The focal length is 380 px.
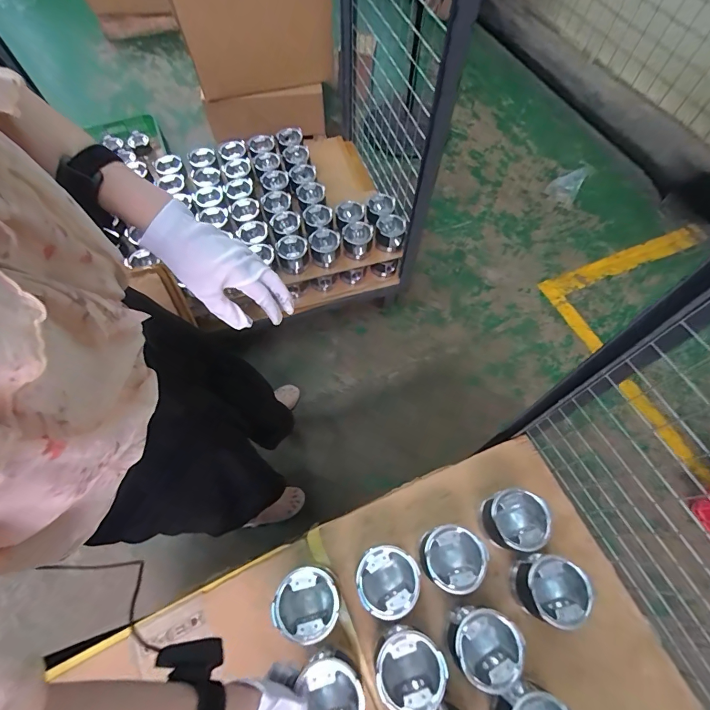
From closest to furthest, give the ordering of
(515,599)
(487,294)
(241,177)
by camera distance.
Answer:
(515,599) → (241,177) → (487,294)

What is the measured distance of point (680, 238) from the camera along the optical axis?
1.629 meters

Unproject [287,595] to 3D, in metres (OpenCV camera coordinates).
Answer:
(-0.109, 0.392, 0.615)

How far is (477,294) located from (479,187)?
687 millimetres

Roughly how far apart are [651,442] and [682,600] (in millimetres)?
266

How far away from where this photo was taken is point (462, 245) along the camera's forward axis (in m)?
1.773

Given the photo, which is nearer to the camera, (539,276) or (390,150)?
(390,150)

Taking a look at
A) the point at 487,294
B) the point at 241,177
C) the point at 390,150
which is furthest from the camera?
the point at 487,294

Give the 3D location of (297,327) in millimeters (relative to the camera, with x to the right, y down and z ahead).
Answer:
(-234, -114, 1535)

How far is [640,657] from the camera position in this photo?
633mm

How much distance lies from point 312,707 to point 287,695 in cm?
9.5

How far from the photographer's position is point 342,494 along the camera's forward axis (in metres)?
1.276

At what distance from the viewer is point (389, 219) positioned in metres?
1.266

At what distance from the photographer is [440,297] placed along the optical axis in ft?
5.113

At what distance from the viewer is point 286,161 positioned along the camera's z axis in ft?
4.591

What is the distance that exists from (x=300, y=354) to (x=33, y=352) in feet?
4.262

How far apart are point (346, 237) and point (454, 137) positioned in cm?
138.9

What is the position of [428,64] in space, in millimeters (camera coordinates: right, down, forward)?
(171, -672, 872)

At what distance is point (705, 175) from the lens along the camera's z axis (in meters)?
1.865

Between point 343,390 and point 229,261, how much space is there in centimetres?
105.7

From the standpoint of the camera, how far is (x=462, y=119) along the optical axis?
2.185 meters

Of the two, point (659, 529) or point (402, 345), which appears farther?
point (402, 345)

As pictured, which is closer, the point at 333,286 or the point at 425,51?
the point at 425,51
